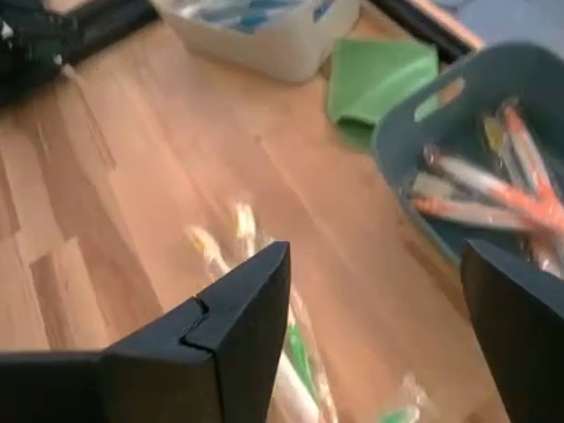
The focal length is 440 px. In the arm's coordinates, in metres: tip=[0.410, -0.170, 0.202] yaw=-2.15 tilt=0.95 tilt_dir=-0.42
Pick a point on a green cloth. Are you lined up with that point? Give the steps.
Green cloth: pixel (382, 70)
Going straight down, the gripper lands at: (425, 380)
Error right in the image ≈ -0.013 m
Error up in the image ≈ 0.256 m
Image right, in the arm's axes = (cos(yaw), sin(yaw)) = (cos(-2.15), sin(-2.15)) = (-0.547, -0.837)
Image up, in the arm's axes = (-sin(yaw), cos(yaw)) = (0.837, -0.547)
Move = error right × image right + error up × image up = -0.013 × (-0.547, -0.837) + 0.256 × (0.837, -0.547) = (0.221, -0.129) m
New position = tip + move = (0.410, -0.170) + (0.221, -0.129) = (0.631, -0.299) m
Distance to move = √(0.221² + (-0.129)²) = 0.256 m
Lined up (within 0.02 m)? 0.256 ≥ 0.02, so no
